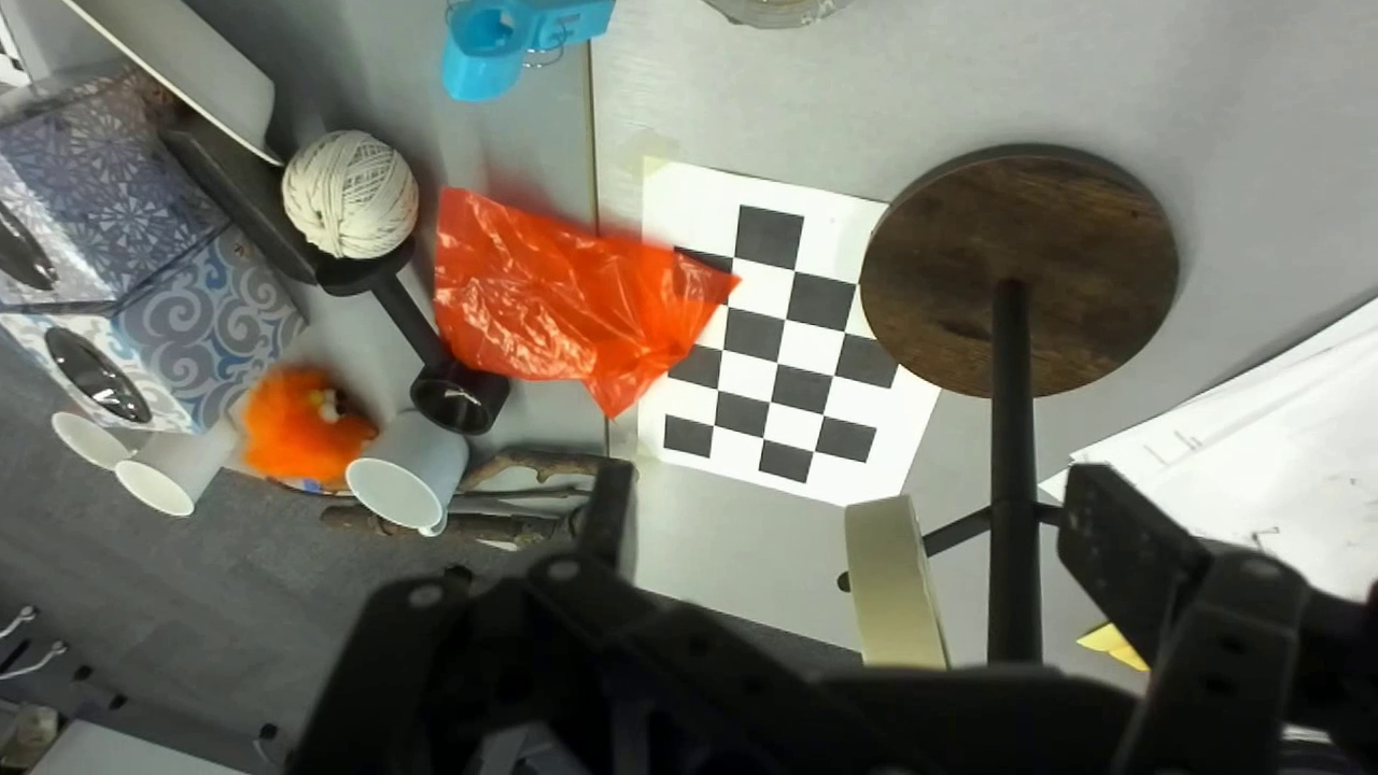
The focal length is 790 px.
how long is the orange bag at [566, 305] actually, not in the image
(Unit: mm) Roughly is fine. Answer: 186
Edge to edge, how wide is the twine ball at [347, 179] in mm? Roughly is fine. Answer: 80
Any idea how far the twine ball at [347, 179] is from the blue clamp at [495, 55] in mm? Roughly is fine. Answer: 182
